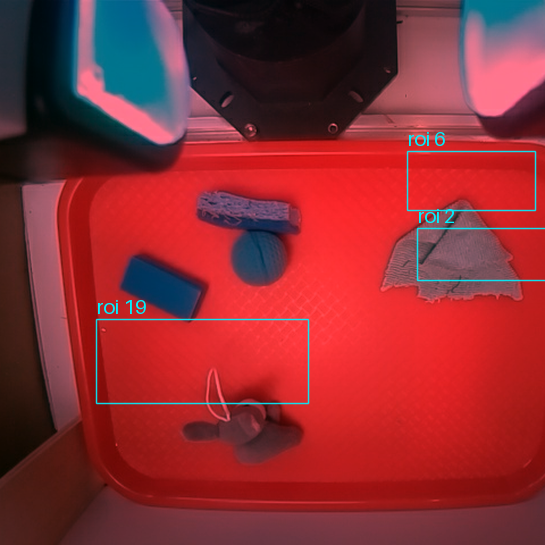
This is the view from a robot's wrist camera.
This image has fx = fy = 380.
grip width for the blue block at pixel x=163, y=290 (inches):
1.3
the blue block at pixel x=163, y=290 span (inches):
2.6
